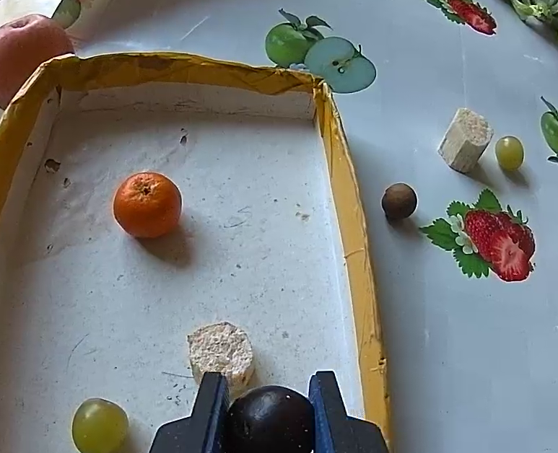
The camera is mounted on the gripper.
For the point at 439,6 versus the green grape at pixel 99,427, the deeper object is the point at 439,6.
Looking through the camera, the mandarin at pixel 146,203 is about 21.4cm away.
Of the dark plum at pixel 269,429 and the fruit-print cloth at pixel 506,346, the camera is closer to the dark plum.
The camera is separated from the brown longan at pixel 399,202 by 25.6cm.
The reddish apple at pixel 24,52 lies at roughly 24.2cm from the camera.
Seen from the camera, the point at 406,316 lies at a depth of 23.3cm.
